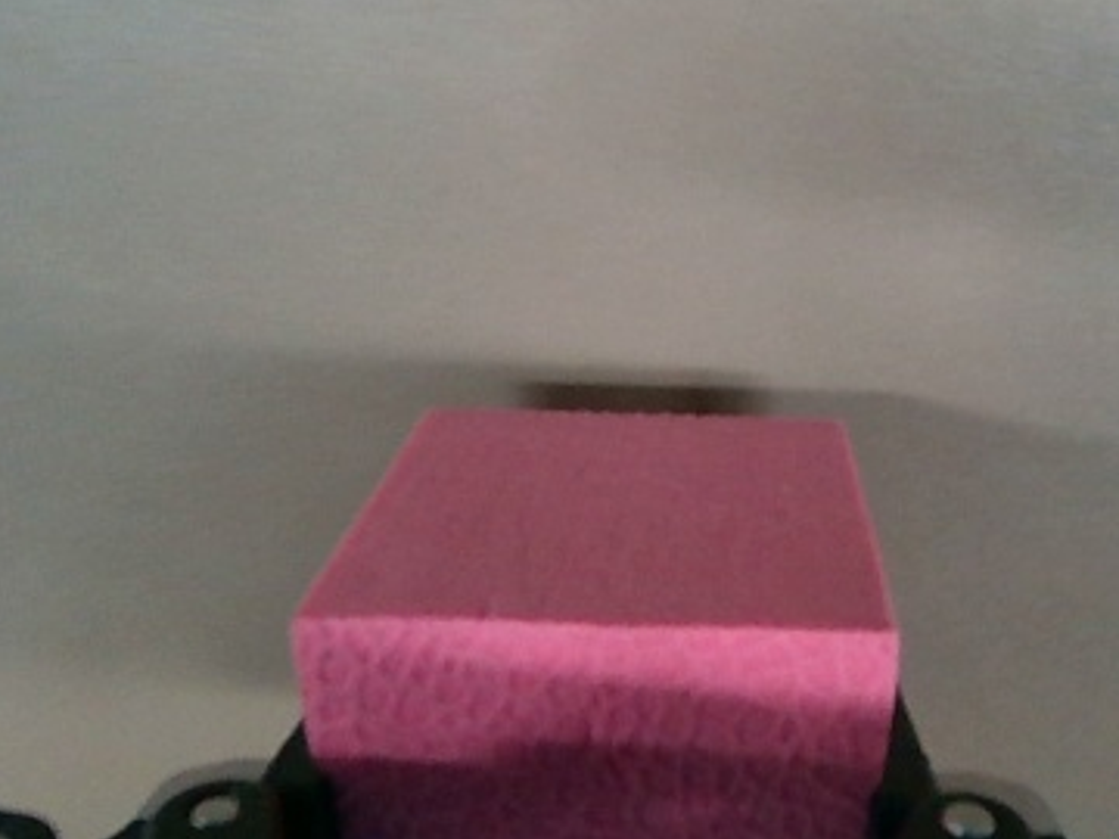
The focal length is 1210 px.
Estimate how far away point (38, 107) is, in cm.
18.6
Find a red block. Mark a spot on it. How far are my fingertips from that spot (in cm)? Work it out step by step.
Where the fingertips would meet: pixel (618, 742), depth ~ 16.4 cm
Red block: pixel (598, 638), depth ~ 11.5 cm
Ahead = object depth - fingertip depth = 11.5 - 16.4 = -4.9 cm
Right of the fingertips ~ 0.1 cm
Down from the fingertips ~ -2.9 cm
Distance = sqrt(ahead**2 + right**2 + down**2) = sqrt((-4.9)**2 + 0.1**2 + (-2.9)**2) = 5.7 cm
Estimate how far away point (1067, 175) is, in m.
0.184
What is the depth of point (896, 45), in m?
0.180
